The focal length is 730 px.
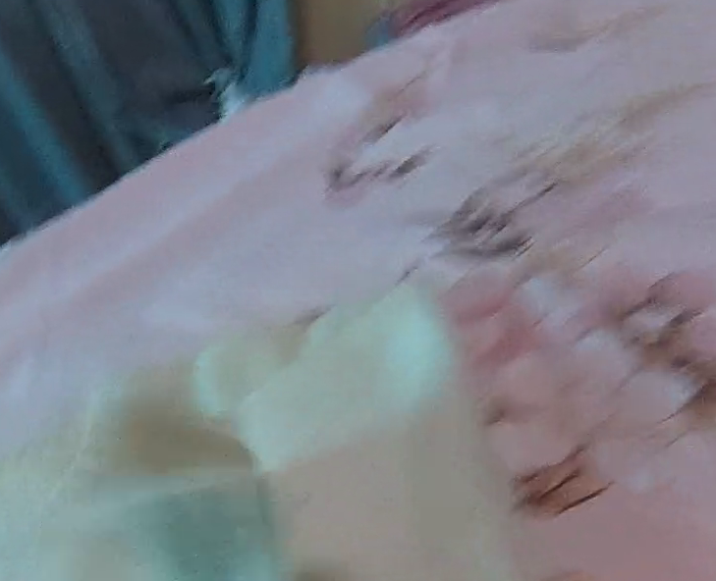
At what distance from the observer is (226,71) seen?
4.627ft

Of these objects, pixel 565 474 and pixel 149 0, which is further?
pixel 149 0

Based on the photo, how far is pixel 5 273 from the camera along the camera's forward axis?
15.27 inches

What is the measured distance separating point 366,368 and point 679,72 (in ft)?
0.76

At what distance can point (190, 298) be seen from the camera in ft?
1.01

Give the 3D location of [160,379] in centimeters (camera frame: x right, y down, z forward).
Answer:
(-7.2, 3.2, 25.9)

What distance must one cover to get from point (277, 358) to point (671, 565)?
145 millimetres

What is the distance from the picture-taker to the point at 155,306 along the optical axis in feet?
1.02

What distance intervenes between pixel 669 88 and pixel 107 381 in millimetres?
284

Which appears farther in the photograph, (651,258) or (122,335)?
(122,335)

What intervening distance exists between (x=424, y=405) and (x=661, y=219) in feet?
0.38

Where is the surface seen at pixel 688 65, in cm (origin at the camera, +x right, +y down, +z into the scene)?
(16.6, -11.9, 33.0)

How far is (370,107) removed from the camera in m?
0.39

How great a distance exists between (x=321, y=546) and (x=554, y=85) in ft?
0.91

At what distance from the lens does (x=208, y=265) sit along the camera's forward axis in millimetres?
322

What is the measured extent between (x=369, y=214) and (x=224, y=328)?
0.08 m

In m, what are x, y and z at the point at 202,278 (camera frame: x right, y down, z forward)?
(-0.067, -0.006, 0.316)

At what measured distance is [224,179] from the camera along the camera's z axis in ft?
1.25

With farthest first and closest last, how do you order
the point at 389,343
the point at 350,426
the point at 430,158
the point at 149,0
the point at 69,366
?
the point at 149,0, the point at 430,158, the point at 69,366, the point at 389,343, the point at 350,426

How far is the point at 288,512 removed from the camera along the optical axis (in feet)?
0.54

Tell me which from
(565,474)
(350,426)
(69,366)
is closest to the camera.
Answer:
(565,474)

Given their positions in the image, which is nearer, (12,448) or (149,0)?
(12,448)

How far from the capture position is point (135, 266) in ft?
1.12
